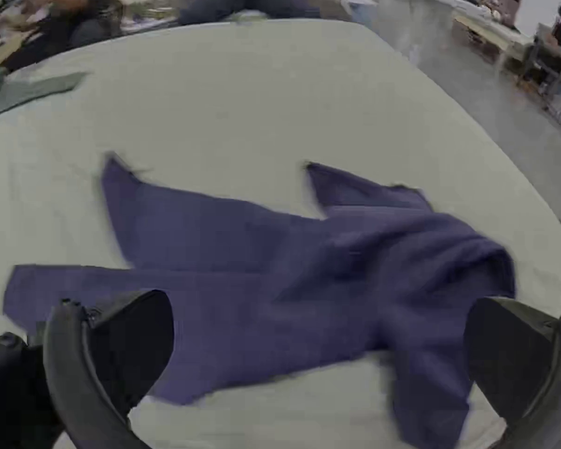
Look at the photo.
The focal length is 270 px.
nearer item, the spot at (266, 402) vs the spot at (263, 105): spot at (266, 402)
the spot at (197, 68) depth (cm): 53
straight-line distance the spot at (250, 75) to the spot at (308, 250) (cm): 43
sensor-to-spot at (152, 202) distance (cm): 33
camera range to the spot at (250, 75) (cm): 52
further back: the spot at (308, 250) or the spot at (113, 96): spot at (113, 96)
